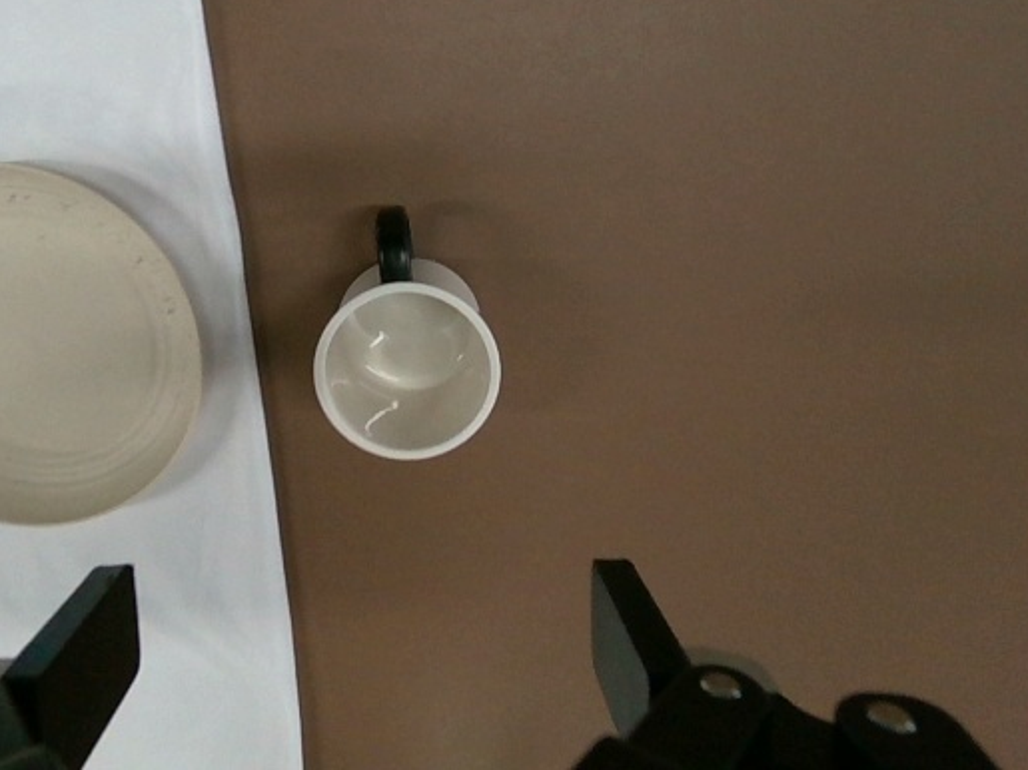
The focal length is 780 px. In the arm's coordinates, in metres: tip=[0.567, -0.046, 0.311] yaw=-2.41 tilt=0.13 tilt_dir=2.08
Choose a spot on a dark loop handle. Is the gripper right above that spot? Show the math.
Dark loop handle: pixel (396, 252)
Spot straight below the gripper: (407, 267)
Offset right in the image ≈ -0.003 m
Offset up in the image ≈ 0.020 m
Image right, in the arm's axes = (cos(yaw), sin(yaw)) = (cos(-2.41), sin(-2.41)) = (-0.744, -0.668)
Image up, in the arm's axes = (-sin(yaw), cos(yaw)) = (0.668, -0.744)
Move = offset right × image right + offset up × image up = -0.003 × (-0.744, -0.668) + 0.020 × (0.668, -0.744) = (0.016, -0.013) m
New position = tip + move = (0.567, -0.046) + (0.016, -0.013) = (0.583, -0.059) m
Length of the move = √(0.016² + (-0.013)²) = 0.021 m
Lined up (within 0.02 m)? 0.021 ≥ 0.02, so no
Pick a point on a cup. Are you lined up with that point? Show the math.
Cup: pixel (408, 356)
Spot straight below the gripper: (407, 267)
Offset right in the image ≈ -0.001 m
Offset up in the image ≈ -0.056 m
Image right, in the arm's axes = (cos(yaw), sin(yaw)) = (cos(-2.41), sin(-2.41)) = (-0.744, -0.668)
Image up, in the arm's axes = (-sin(yaw), cos(yaw)) = (0.668, -0.744)
Move = offset right × image right + offset up × image up = -0.001 × (-0.744, -0.668) + (-0.056) × (0.668, -0.744) = (-0.037, 0.042) m
New position = tip + move = (0.567, -0.046) + (-0.037, 0.042) = (0.530, -0.004) m
Length of the move = √((-0.037)² + 0.042²) = 0.056 m
Lined up (within 0.02 m)? 0.056 ≥ 0.02, so no
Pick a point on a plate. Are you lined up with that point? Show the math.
Plate: pixel (8, 330)
Spot straight below the gripper: (407, 267)
Offset right in the image ≈ -0.242 m
Offset up in the image ≈ -0.035 m
Image right, in the arm's axes = (cos(yaw), sin(yaw)) = (cos(-2.41), sin(-2.41)) = (-0.744, -0.668)
Image up, in the arm's axes = (-sin(yaw), cos(yaw)) = (0.668, -0.744)
Move = offset right × image right + offset up × image up = -0.242 × (-0.744, -0.668) + (-0.035) × (0.668, -0.744) = (0.157, 0.188) m
New position = tip + move = (0.567, -0.046) + (0.157, 0.188) = (0.724, 0.142) m
Length of the move = √(0.157² + 0.188²) = 0.245 m
Lined up (within 0.02 m)? 0.245 ≥ 0.02, so no
